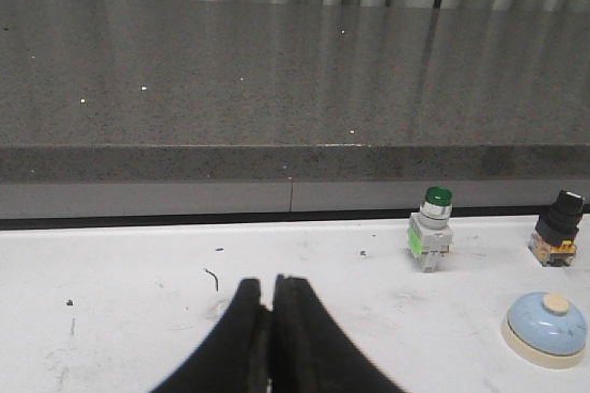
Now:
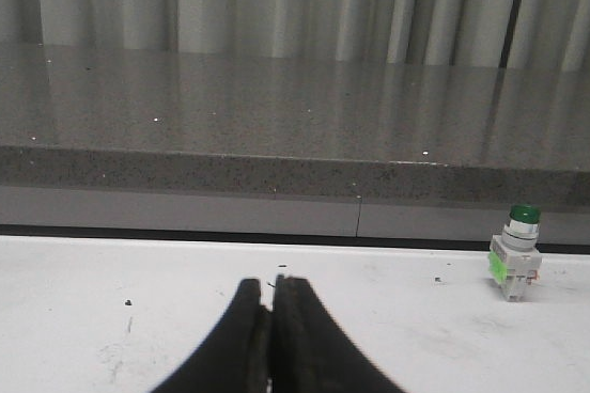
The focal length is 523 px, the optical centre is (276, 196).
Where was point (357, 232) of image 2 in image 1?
[290, 207]
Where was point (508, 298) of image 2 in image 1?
[423, 269]
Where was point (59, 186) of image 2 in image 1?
out of view
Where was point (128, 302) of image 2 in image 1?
[69, 302]
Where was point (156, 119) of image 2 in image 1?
[83, 99]
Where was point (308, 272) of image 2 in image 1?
[243, 255]
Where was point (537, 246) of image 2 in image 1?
[454, 210]
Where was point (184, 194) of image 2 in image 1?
[118, 184]
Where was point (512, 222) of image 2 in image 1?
[426, 205]
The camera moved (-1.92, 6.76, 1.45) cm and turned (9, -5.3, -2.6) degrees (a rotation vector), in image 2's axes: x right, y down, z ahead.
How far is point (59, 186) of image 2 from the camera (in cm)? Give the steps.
Match in image 1: out of view, so can't triangulate
Depth: about 51.4 cm
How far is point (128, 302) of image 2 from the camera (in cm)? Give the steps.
Match in image 1: (69, 302)
Lens distortion: small
Without the rotation = (69, 302) rotated by (-9, 5.3, 2.6) degrees = (109, 377)
Shift in y = 377 - 302 = 75 px
Pixels from centre = 377 - 196 = 181 px
Depth = (focal length * move down - pixels from centre * move ahead) / shift = (523 * 6.76 - 181 * 1.45) / 75 = (3535.48 - 262.45) / 75 = 3273.03 / 75 = 43.6 cm
